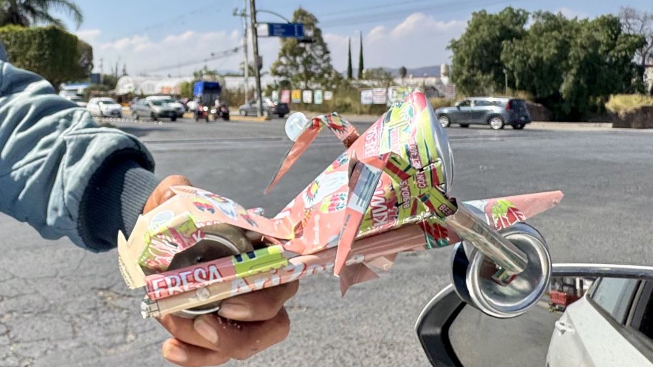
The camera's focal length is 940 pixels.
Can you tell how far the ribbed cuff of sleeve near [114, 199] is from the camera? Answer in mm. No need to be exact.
802 mm
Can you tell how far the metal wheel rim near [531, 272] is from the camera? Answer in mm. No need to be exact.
644 mm
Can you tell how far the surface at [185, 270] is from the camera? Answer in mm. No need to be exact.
633 mm
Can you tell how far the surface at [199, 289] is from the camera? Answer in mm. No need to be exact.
635 mm
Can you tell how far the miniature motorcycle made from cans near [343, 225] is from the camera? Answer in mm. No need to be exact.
607 mm
